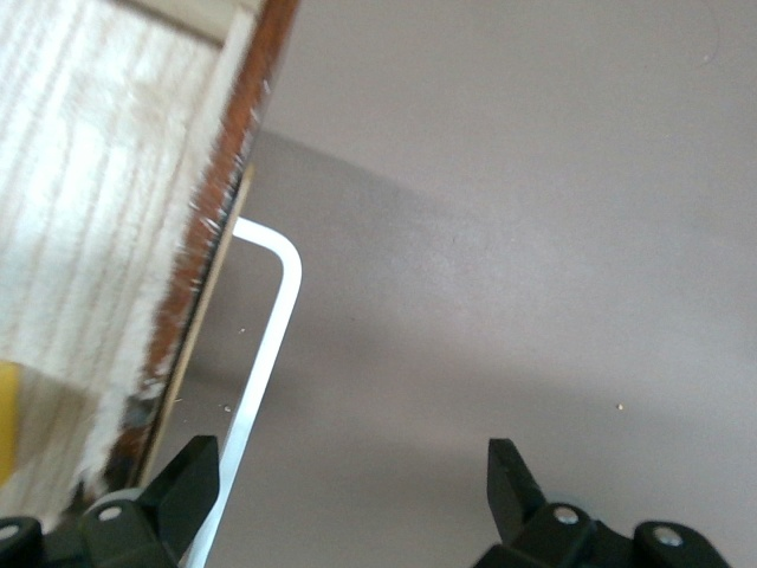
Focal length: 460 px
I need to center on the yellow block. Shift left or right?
left
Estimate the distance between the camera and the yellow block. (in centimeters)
18.3 centimeters
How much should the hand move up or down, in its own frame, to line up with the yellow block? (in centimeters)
2.8 centimeters up
